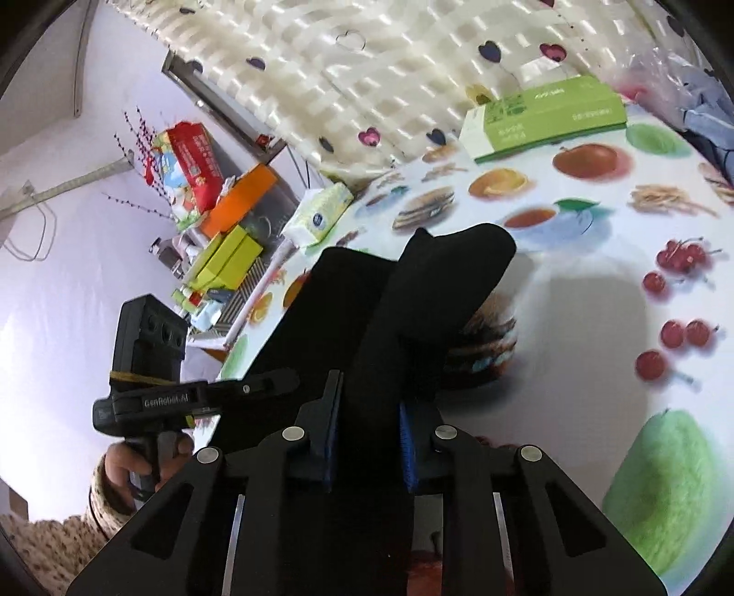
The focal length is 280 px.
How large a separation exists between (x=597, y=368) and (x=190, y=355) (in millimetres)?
1361

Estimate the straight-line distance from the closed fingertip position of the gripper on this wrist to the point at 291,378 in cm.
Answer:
8.4

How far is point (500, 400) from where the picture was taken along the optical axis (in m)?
0.146

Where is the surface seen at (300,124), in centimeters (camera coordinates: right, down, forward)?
(-12.9, -36.7, 47.1)

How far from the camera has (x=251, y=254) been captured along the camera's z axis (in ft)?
2.233

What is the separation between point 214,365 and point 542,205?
1353 millimetres

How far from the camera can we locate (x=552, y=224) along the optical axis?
19.1 cm

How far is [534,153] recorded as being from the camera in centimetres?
26.3

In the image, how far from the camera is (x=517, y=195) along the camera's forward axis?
0.241 m

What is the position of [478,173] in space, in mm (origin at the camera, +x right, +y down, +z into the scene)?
(147, -172, 314)

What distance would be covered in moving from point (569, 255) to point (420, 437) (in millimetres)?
178

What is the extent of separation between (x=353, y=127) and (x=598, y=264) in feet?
1.865

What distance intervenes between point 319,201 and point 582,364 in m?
0.507

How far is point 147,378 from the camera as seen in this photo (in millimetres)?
166

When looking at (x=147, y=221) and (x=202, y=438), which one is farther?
(x=147, y=221)

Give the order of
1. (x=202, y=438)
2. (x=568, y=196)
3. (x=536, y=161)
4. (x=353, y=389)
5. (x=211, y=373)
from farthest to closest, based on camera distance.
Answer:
(x=211, y=373)
(x=202, y=438)
(x=536, y=161)
(x=568, y=196)
(x=353, y=389)

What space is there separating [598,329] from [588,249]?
0.068 meters

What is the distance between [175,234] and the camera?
39.28 inches

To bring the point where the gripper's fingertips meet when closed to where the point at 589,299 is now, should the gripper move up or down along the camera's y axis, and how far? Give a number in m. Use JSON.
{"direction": "up", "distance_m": 0.042}

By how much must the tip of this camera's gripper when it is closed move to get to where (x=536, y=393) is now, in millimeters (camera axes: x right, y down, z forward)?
(95, 12, 4)

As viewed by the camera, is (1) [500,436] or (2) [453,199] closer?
(1) [500,436]

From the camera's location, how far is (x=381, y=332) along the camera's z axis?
106mm

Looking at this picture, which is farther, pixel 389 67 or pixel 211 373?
pixel 211 373

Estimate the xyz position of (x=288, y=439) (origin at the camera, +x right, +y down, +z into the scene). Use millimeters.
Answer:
(-22, 38, 72)

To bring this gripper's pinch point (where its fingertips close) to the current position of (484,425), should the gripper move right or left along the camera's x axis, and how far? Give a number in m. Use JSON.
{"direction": "right", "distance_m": 0.068}

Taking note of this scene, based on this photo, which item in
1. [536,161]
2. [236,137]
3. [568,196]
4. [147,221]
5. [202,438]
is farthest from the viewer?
[147,221]

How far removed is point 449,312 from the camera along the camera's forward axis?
0.360 ft
